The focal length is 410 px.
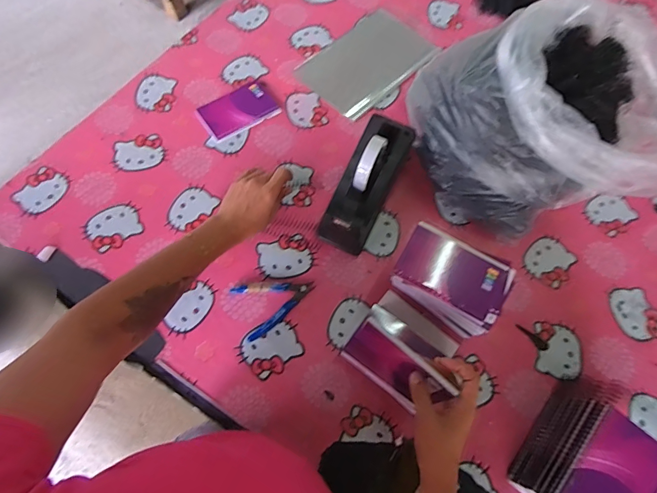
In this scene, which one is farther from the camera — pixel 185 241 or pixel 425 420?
pixel 185 241

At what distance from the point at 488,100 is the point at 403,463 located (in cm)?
51.0

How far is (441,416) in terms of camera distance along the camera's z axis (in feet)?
1.54

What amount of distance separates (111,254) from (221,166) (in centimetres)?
22.9

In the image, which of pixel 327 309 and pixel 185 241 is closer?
pixel 185 241

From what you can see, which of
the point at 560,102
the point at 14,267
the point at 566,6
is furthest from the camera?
the point at 14,267

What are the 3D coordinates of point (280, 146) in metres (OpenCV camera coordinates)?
(-0.088, -0.181, 0.732)

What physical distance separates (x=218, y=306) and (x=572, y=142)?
0.55 meters

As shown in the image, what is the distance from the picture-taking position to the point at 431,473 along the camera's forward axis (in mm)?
459

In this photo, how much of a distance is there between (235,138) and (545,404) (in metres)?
0.66

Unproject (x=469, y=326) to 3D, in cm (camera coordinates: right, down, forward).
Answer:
(18.2, 10.3, 52.3)

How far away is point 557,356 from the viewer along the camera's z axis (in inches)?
23.95

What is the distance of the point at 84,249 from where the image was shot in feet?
2.10

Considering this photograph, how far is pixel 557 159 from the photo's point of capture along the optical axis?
565 millimetres

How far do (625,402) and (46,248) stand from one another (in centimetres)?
89.6

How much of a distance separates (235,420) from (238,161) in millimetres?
423

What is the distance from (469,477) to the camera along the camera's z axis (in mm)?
551

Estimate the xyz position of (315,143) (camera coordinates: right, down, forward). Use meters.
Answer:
(-0.024, -0.188, 0.738)

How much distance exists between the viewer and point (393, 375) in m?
0.54

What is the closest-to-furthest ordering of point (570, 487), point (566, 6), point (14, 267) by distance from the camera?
point (570, 487) → point (566, 6) → point (14, 267)

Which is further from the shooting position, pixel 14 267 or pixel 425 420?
pixel 14 267

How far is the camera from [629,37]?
60.1cm

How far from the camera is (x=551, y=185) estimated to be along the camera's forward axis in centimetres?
59.2
